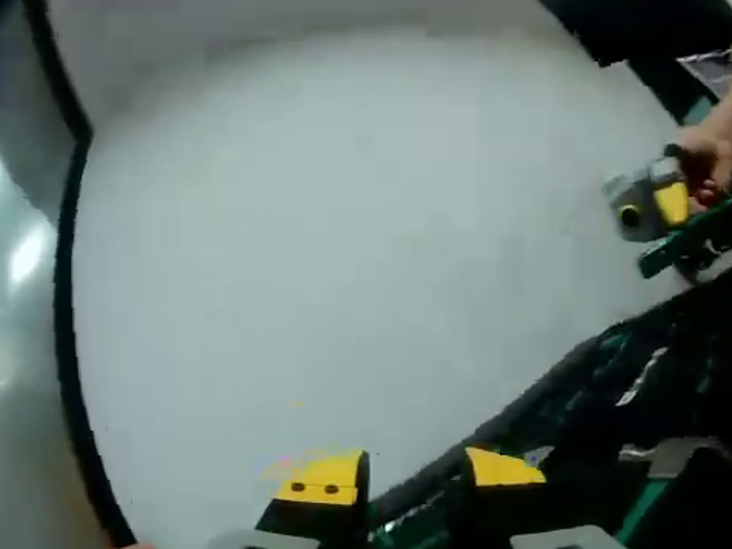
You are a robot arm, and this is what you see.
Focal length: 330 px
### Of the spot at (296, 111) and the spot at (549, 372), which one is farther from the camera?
My answer is the spot at (296, 111).

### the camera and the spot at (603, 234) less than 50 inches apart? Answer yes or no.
Yes

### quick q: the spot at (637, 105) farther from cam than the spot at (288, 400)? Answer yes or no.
Yes

